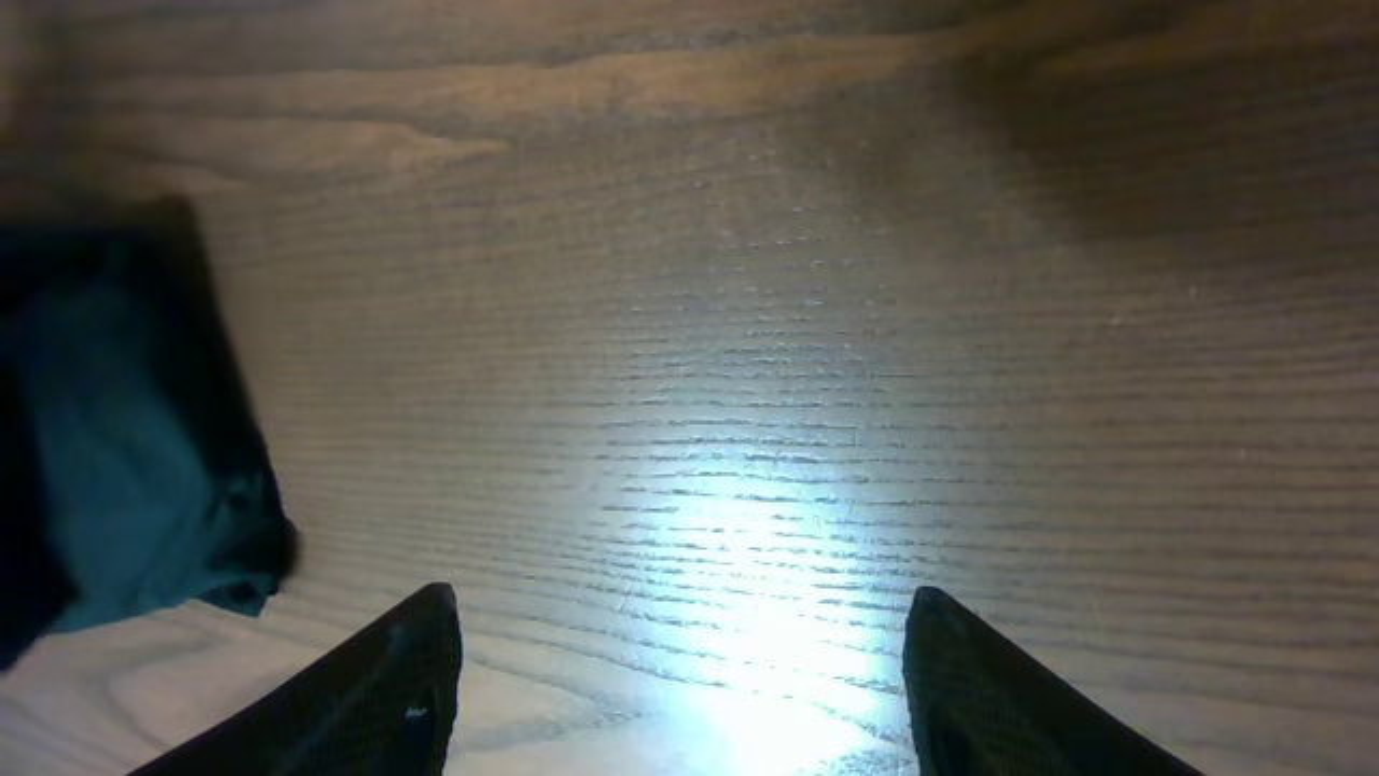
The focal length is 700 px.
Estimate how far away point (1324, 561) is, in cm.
15.6
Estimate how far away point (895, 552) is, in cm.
18.9
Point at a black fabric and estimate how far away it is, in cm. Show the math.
Location: (145, 527)
Edge pixels: (147, 233), (147, 611)
Span in pixels = 611 - 233 = 378 px
Physical span ≈ 14.7 cm
Depth = focal length * physical span / span in pixels = 700 * 14.7 / 378 = 27.2 cm
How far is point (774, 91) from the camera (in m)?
0.174
